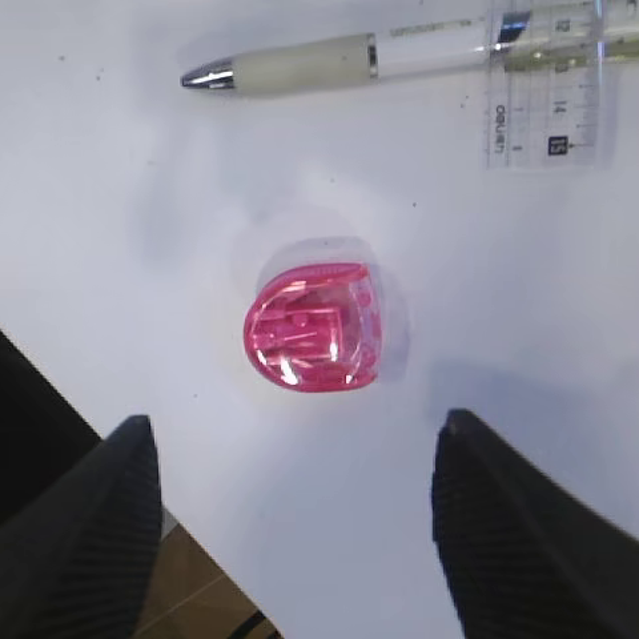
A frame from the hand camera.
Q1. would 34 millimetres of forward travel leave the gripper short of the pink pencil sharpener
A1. yes

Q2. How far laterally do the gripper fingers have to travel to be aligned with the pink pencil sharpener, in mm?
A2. 7 millimetres to the right

